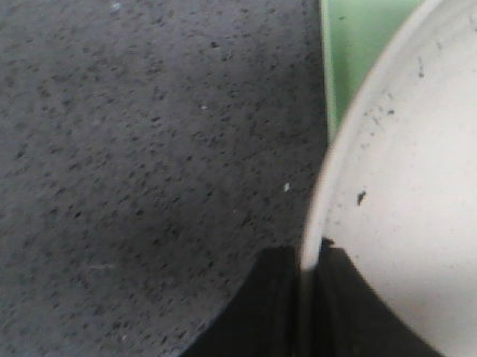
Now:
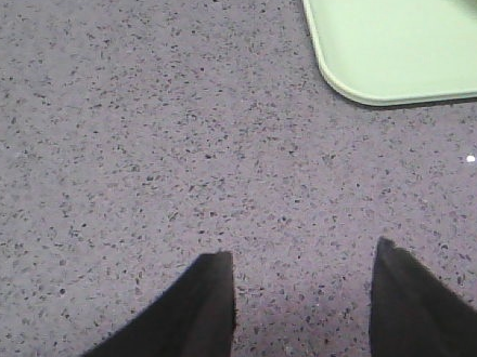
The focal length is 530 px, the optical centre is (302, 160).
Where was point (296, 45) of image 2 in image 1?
[305, 131]
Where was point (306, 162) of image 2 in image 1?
hidden
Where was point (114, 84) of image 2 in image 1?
[75, 177]
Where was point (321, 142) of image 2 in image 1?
hidden
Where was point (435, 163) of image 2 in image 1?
hidden
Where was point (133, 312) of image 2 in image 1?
out of view
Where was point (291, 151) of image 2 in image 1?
hidden
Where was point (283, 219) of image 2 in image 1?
out of view
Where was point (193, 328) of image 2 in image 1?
on the gripper
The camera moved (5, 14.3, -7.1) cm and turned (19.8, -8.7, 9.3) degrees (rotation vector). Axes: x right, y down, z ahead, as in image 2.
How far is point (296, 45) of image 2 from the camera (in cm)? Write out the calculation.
In image 1: (305, 131)
Lens distortion: small
With the camera's turn undone = (305, 131) rotated by (-19.8, 8.7, -9.3) degrees = (399, 312)
Shift in y = 312 - 45 = 267 px
Pixels from centre = 312 - 160 = 152 px
Depth = (focal length * move down - pixels from centre * move ahead) / shift = (530 * 14.3 - 152 * (-7.1)) / 267 = (7579 - (-1079.2)) / 267 = 8658.2 / 267 = 32.4 cm
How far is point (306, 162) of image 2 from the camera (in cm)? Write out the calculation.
In image 1: hidden, so can't triangulate
Depth ~ 28.2 cm
